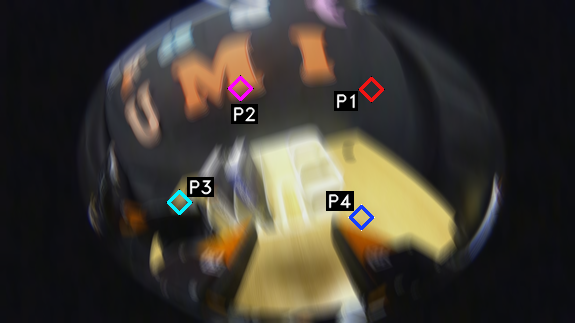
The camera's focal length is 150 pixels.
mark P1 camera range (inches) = 21.7
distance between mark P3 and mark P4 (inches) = 35.8
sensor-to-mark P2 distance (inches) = 18.9
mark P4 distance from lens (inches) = 13.8
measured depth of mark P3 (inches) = 25.3
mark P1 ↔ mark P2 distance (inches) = 24.7
